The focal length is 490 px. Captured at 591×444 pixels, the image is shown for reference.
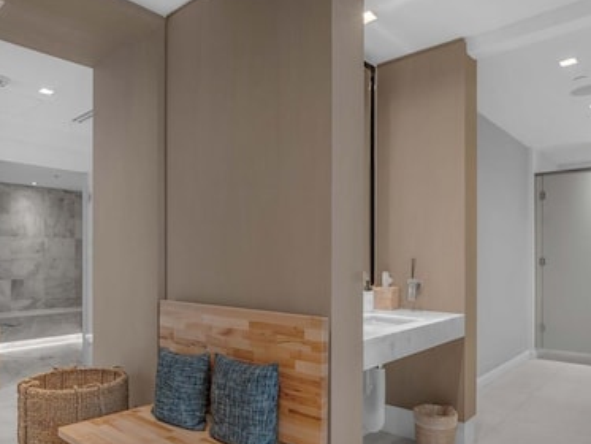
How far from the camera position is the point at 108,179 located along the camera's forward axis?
10.5 ft

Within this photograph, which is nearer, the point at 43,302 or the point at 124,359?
the point at 124,359

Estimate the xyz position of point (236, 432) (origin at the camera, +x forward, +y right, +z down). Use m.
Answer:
(1.95, -0.24, 0.87)

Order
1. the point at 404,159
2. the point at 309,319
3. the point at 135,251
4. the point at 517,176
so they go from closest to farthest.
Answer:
1. the point at 309,319
2. the point at 135,251
3. the point at 404,159
4. the point at 517,176

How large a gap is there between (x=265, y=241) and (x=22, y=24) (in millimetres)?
1863

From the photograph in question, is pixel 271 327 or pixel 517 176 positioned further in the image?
pixel 517 176

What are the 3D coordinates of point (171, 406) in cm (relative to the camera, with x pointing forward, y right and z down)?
(220, -58, 86)

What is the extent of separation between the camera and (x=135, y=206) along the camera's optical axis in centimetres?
295

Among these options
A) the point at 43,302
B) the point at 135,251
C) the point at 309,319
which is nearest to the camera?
the point at 309,319

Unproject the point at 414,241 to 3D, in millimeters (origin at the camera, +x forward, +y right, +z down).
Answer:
(3451, 829, 147)

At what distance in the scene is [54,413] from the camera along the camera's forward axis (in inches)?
90.3

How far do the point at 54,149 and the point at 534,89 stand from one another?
494cm

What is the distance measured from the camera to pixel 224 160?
245cm

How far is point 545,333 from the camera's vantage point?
20.1 feet

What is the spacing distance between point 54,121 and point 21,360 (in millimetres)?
2906

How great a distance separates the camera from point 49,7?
2579 mm

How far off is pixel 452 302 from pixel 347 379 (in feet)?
4.76

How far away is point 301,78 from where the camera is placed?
2.13 metres

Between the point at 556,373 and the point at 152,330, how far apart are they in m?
4.65

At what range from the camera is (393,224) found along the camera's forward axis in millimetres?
3568

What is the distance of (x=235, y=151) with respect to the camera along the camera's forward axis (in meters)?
2.39

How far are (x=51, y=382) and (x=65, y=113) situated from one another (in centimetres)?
306
